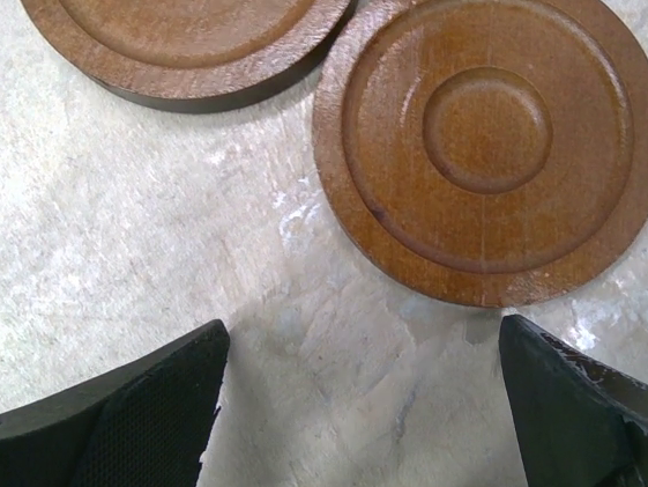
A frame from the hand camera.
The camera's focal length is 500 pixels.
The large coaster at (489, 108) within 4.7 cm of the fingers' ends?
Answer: no
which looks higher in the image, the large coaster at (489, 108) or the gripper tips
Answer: the large coaster at (489, 108)
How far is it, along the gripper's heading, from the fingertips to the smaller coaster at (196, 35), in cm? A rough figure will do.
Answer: 7 cm
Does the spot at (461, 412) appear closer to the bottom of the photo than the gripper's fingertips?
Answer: yes
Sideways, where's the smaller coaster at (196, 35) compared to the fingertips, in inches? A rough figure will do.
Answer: left: 2 in
